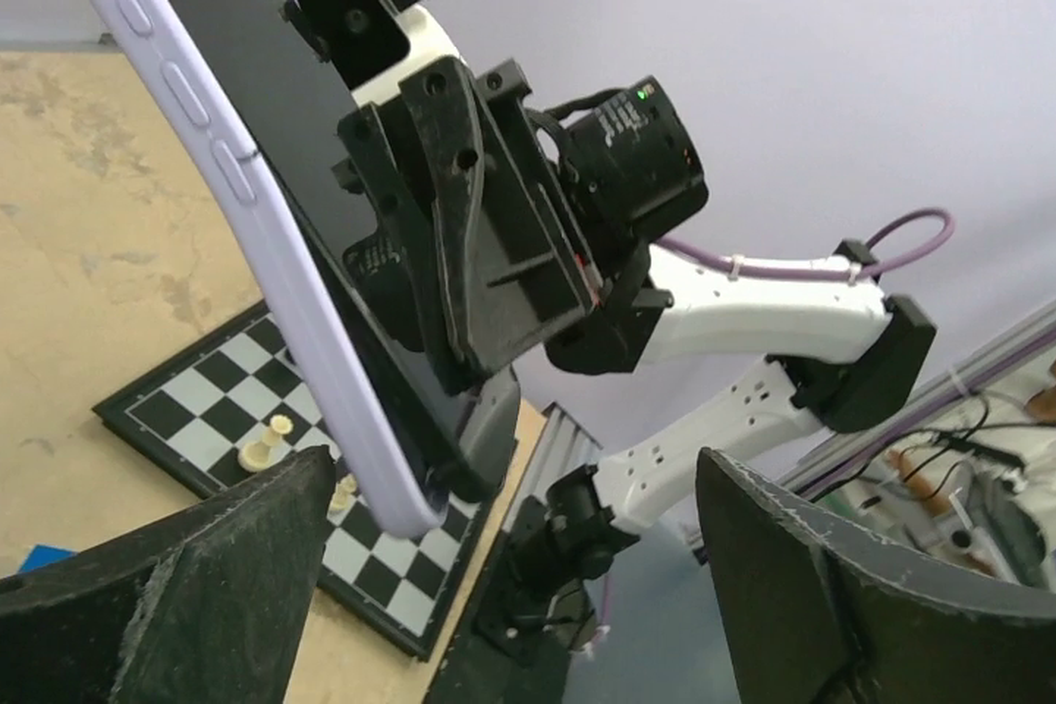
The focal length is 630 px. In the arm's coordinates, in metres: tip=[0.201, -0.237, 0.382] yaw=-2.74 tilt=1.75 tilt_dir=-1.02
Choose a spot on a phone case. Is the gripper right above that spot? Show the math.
Phone case: pixel (320, 351)
Going straight down, the gripper lands at: (501, 472)
Error right in the picture ≈ -0.051 m
Error up in the picture ≈ -0.008 m (measured parallel to the ground, though from here the point appears above the landing spot)
Picture right, in the arm's axes = (cos(yaw), sin(yaw)) = (cos(-2.74), sin(-2.74)) = (-0.920, -0.391)
Picture up, in the arm's axes = (-sin(yaw), cos(yaw)) = (0.391, -0.920)
Move = error right * picture right + error up * picture up = -0.051 * (-0.920, -0.391) + (-0.008) * (0.391, -0.920) = (0.044, 0.027) m
Target = tip + move = (0.201, -0.237) + (0.044, 0.027) = (0.245, -0.210) m
Distance to move = sqrt(0.044^2 + 0.027^2) = 0.052 m
Lined up (within 0.02 m)? 0.052 >= 0.02, so no
